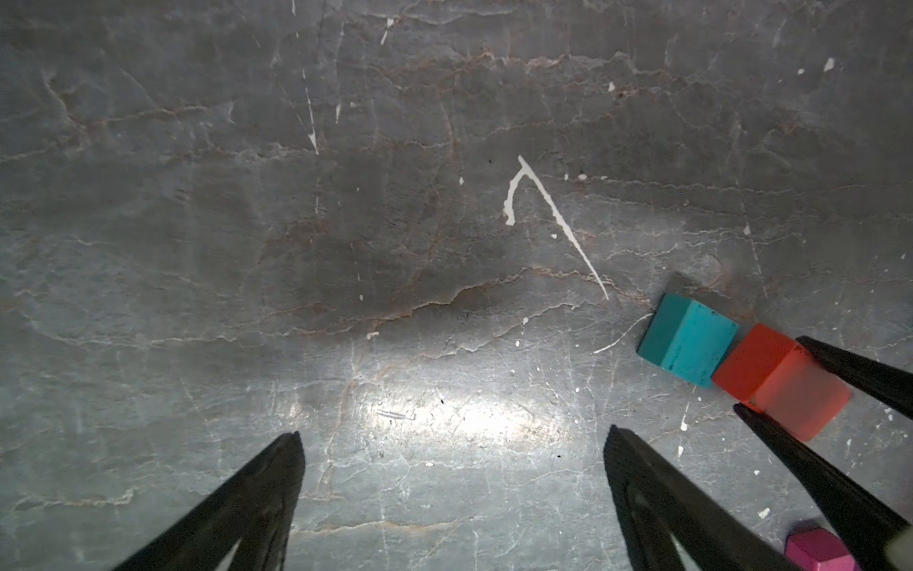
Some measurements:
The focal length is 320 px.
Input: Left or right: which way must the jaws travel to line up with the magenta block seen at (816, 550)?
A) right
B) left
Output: A)
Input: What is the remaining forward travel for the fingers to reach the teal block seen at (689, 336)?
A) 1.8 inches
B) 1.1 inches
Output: A)
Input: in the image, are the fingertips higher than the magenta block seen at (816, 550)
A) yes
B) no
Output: A)
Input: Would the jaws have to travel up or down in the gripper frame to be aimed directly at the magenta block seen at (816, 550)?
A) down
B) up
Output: A)
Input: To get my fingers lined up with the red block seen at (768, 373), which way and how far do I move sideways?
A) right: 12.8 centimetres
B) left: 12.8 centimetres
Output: A)
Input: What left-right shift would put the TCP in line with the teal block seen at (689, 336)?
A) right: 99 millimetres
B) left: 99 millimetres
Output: A)
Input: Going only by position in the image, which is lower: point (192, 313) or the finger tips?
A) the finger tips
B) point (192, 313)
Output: A)
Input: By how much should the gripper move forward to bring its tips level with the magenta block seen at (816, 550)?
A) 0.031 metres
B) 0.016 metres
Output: A)
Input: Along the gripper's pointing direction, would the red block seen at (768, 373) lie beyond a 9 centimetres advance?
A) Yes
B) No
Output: B)
